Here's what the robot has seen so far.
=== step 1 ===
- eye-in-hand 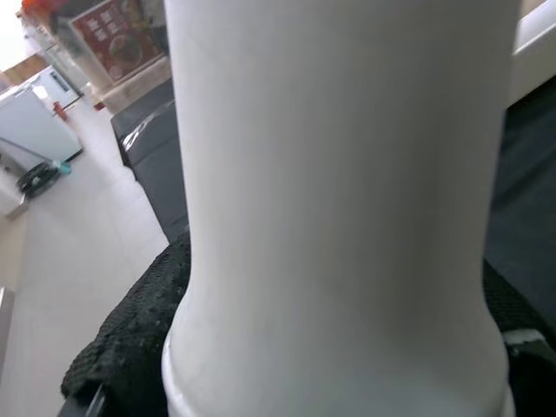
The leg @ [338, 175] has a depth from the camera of fifty-three millimetres.
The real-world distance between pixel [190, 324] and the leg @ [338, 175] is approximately thirty-eight millimetres.
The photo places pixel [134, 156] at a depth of five hundred eighteen millimetres.
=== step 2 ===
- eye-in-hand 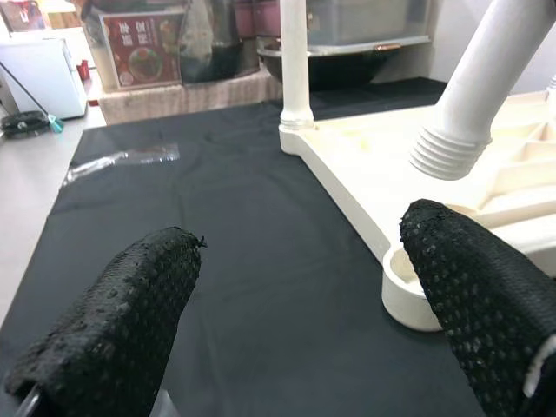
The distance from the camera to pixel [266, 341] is two hundred forty-five millimetres.
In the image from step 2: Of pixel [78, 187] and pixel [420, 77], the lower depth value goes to pixel [78, 187].
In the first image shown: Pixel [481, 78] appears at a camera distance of fifty-two millimetres.
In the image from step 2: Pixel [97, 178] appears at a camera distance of four hundred eighty-nine millimetres.
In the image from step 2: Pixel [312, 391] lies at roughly two hundred twelve millimetres from the camera.
